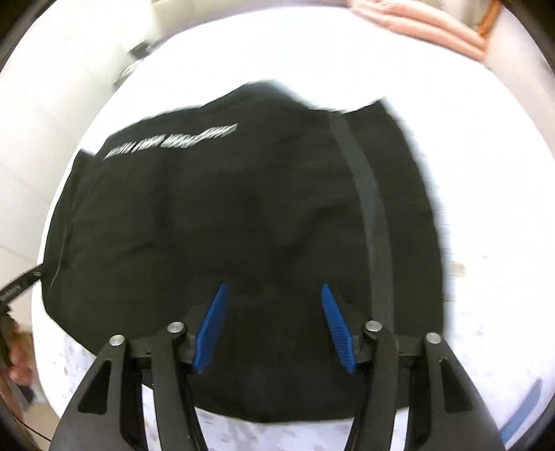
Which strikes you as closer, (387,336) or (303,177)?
(387,336)

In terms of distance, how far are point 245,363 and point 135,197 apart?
188 millimetres

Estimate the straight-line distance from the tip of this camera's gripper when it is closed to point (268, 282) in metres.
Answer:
0.019

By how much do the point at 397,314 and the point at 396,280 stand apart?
0.025 m

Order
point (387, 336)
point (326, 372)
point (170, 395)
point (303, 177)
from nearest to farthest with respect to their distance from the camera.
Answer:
point (170, 395)
point (387, 336)
point (326, 372)
point (303, 177)

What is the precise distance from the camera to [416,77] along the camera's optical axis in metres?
0.277

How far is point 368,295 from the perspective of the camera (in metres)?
0.132

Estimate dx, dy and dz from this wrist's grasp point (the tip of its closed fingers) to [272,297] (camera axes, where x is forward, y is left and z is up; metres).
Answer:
(0.013, 0.004, -0.008)

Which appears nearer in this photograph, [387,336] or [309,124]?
[387,336]

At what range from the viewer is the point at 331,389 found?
0.366 feet

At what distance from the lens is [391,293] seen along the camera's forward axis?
12.9 centimetres

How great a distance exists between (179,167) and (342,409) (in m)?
0.253

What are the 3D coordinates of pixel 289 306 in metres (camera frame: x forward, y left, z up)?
(0.138, -0.009, -0.050)

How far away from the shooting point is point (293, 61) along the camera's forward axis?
1.060 feet

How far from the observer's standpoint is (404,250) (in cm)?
14.1

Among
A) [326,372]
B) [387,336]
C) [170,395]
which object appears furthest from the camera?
[326,372]

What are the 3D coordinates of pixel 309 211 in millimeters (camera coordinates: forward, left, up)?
(158, -25, 16)

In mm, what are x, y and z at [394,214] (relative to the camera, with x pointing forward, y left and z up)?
(153, -95, 15)

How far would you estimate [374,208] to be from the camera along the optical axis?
154mm

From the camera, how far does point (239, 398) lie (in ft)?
0.379

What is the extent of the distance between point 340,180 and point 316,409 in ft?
0.579

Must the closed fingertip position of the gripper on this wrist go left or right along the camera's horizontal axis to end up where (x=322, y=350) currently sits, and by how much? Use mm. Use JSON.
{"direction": "right", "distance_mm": 30}

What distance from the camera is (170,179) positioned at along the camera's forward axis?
0.188 m

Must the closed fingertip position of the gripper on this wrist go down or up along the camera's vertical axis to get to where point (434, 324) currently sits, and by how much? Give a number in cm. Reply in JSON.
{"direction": "down", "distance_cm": 3.3}

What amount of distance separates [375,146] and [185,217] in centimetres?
19.1

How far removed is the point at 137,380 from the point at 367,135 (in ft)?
0.832

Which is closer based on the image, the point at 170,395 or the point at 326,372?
the point at 170,395
